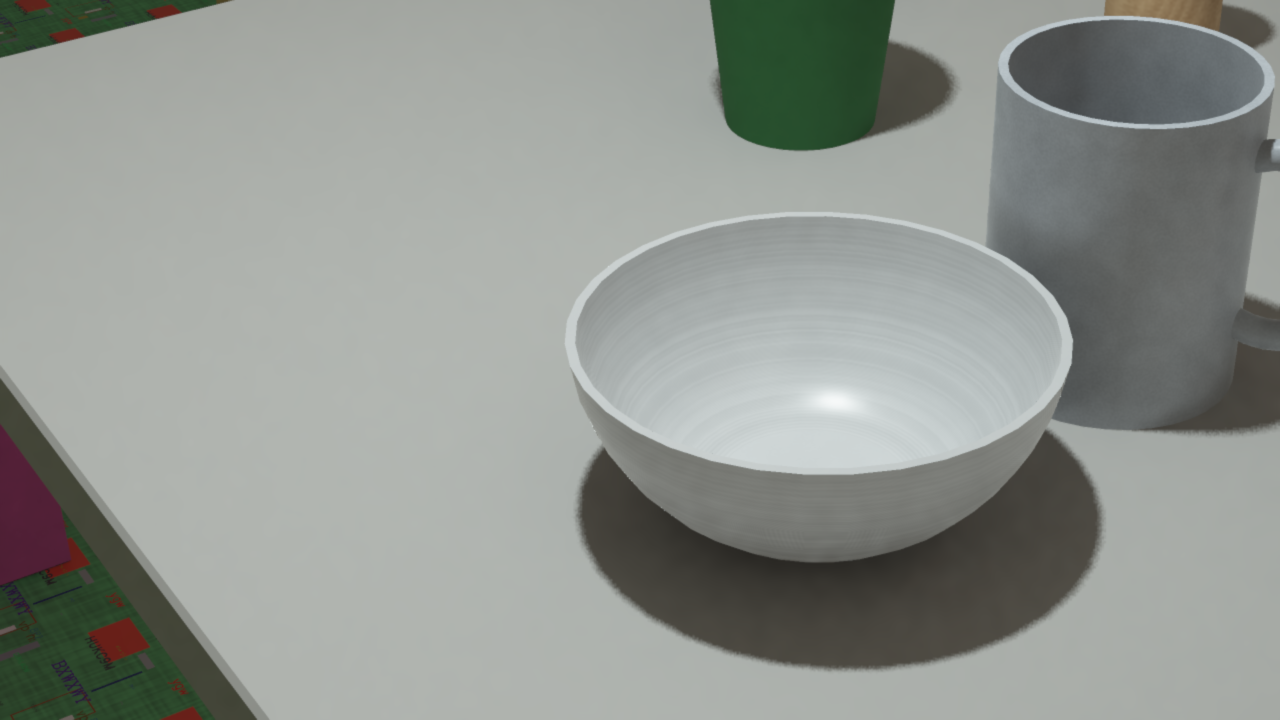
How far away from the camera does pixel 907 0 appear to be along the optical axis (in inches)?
39.00

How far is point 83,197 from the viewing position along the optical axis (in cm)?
84.5

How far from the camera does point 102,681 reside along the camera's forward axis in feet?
6.789

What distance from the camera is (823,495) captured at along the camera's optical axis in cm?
58.0

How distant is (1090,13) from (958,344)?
1.120 feet

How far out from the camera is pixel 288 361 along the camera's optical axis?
739 millimetres

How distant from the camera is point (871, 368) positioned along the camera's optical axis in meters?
0.698

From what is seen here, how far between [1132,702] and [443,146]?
400mm

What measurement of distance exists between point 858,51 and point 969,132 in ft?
0.207

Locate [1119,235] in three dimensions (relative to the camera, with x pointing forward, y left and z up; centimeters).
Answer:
(65.8, -14.3, 3.7)

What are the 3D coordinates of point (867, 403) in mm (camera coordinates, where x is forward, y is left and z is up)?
(694, -72, -14)

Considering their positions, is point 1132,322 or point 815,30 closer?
point 1132,322

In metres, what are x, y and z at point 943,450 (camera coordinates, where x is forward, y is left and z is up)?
(0.672, -0.093, -0.028)

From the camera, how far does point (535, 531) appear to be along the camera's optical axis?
2.147 ft

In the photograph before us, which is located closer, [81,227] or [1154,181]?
[1154,181]

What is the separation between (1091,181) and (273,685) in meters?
0.278

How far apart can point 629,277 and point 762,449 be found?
67 mm

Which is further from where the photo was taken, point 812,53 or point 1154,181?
point 812,53

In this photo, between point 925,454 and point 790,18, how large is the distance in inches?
8.78

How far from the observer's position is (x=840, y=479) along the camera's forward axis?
57.6 centimetres

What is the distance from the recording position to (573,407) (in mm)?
711
